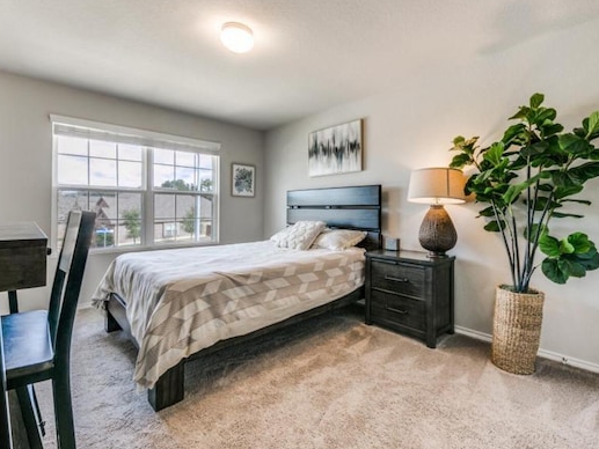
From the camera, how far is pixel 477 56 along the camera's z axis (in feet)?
7.93

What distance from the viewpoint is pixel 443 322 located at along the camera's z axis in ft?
8.49

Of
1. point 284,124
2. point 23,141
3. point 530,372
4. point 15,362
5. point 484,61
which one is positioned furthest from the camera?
point 284,124

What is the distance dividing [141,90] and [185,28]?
153cm

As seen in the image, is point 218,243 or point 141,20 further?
point 218,243

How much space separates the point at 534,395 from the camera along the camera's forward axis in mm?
1770

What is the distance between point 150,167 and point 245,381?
3037mm

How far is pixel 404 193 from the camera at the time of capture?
3.12m

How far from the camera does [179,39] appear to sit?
95.2 inches

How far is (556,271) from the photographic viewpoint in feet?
5.76

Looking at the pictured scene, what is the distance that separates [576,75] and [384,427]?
8.67ft

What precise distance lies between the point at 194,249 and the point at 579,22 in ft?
12.4

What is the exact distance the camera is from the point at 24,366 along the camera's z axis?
0.97 m

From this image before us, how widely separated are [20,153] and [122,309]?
2.07m

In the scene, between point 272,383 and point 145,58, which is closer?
point 272,383

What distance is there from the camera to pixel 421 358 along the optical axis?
7.46 ft

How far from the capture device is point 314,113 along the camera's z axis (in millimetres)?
4106

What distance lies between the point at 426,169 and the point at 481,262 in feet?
3.07

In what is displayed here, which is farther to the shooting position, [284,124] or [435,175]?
[284,124]

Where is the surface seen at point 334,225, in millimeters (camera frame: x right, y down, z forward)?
(442, -5, 3729)

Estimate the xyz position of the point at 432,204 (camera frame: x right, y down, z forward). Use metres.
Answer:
(1.25, -0.20, 2.75)

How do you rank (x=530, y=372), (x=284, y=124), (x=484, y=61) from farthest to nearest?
1. (x=284, y=124)
2. (x=484, y=61)
3. (x=530, y=372)

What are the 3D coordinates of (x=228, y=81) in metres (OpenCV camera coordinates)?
(-0.72, -1.49, 3.18)
